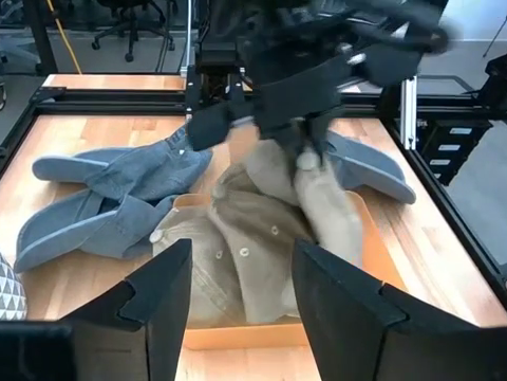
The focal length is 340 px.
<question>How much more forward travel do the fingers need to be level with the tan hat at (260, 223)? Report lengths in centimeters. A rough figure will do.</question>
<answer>22</answer>
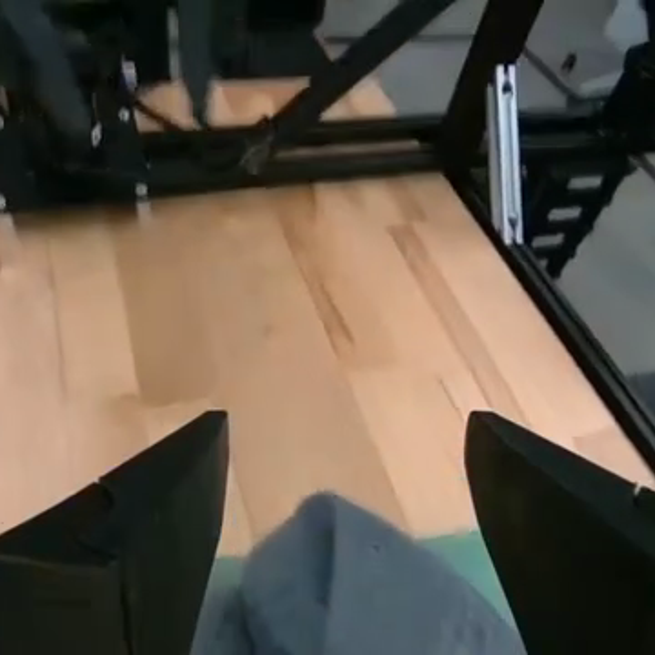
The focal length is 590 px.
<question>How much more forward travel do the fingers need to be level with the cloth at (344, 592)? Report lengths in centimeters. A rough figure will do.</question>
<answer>5</answer>
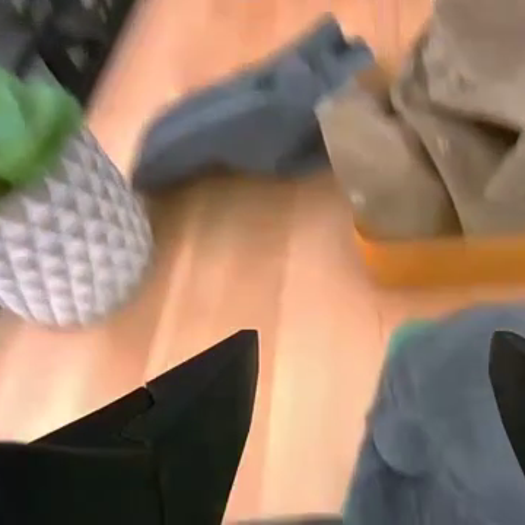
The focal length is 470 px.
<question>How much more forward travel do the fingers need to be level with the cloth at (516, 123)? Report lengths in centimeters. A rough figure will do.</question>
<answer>18</answer>
